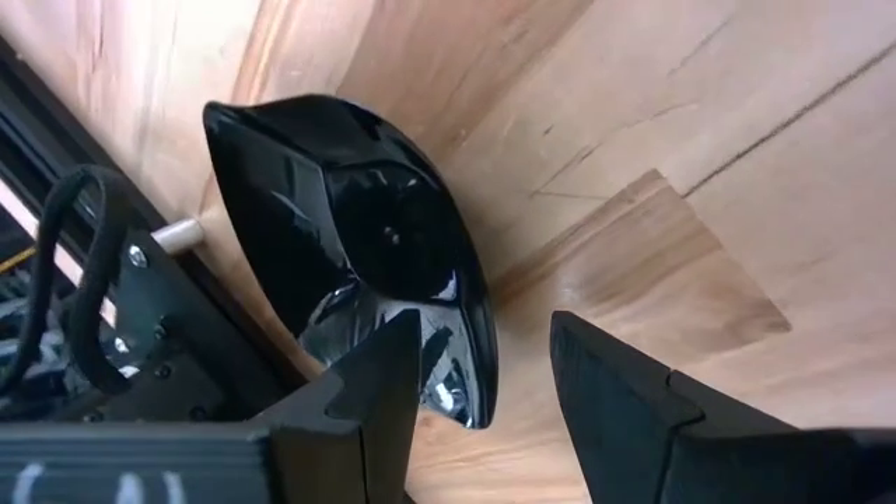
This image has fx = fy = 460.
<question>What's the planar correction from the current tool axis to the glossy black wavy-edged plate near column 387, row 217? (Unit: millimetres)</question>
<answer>26 mm to the left; 26 mm up.</answer>
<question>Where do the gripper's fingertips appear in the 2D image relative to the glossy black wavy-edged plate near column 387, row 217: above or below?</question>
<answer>Below.</answer>
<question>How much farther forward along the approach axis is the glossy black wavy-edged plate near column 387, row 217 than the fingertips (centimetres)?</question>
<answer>Around 1.3 cm.</answer>
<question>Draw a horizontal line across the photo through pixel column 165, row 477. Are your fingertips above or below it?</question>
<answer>Above.</answer>
